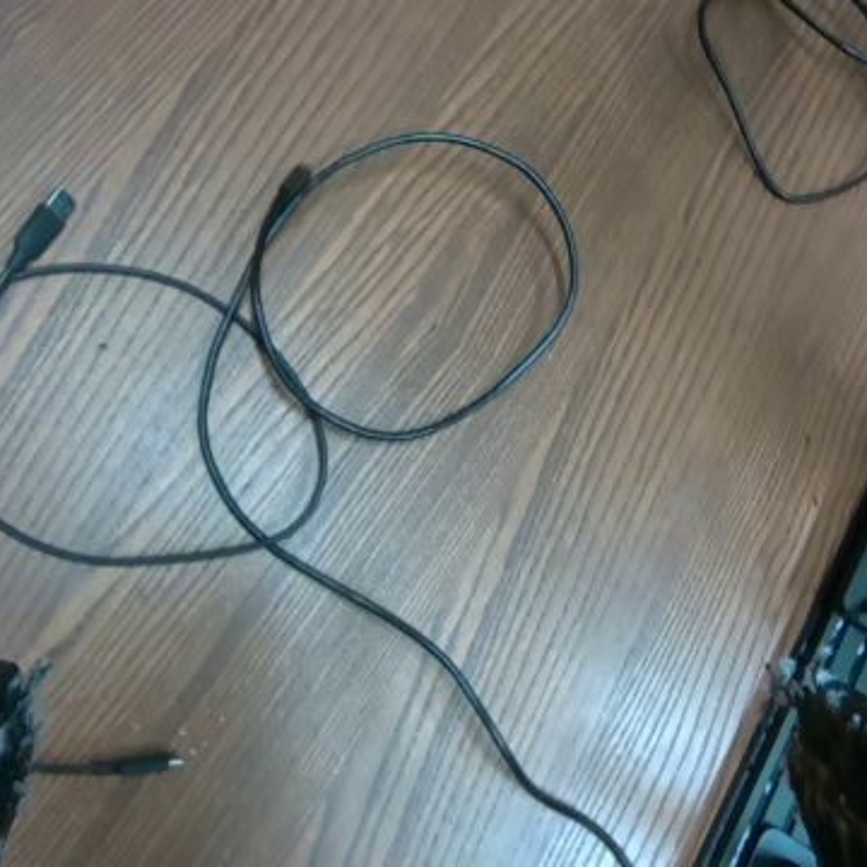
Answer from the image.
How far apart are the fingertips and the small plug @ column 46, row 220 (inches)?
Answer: 15.5 in
